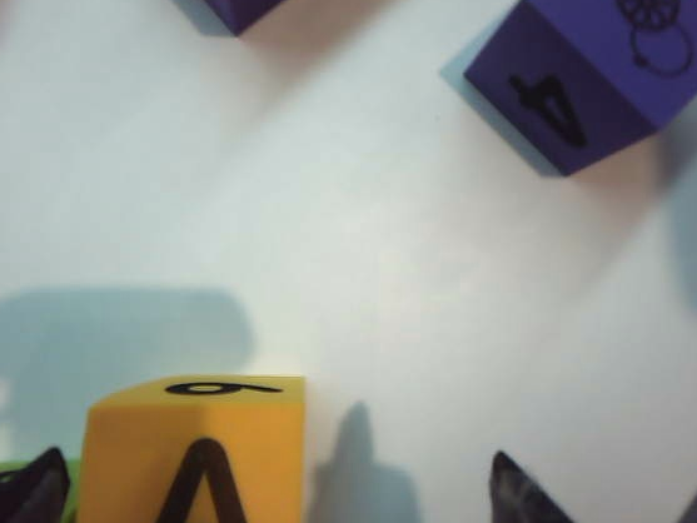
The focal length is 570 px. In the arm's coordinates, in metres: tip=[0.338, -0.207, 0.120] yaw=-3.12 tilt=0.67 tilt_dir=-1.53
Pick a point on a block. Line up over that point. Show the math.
Block: pixel (608, 48)
Going straight down, the gripper lands at: (292, 435)
Offset right in the picture ≈ 0.078 m
Offset up in the picture ≈ 0.097 m
Picture right, in the arm's axes = (cos(yaw), sin(yaw)) = (cos(-3.12), sin(-3.12)) = (-1.000, -0.022)
Picture up, in the arm's axes = (-sin(yaw), cos(yaw)) = (0.022, -1.000)
Move = offset right * picture right + offset up * picture up = 0.078 * (-1.000, -0.022) + 0.097 * (0.022, -1.000) = (-0.076, -0.099) m
Target = tip + move = (0.338, -0.207) + (-0.076, -0.099) = (0.262, -0.306) m
Distance to move = sqrt((-0.076)^2 + (-0.099)^2) = 0.125 m
Already lined up (within 0.02 m)? 0.125 >= 0.02, so no
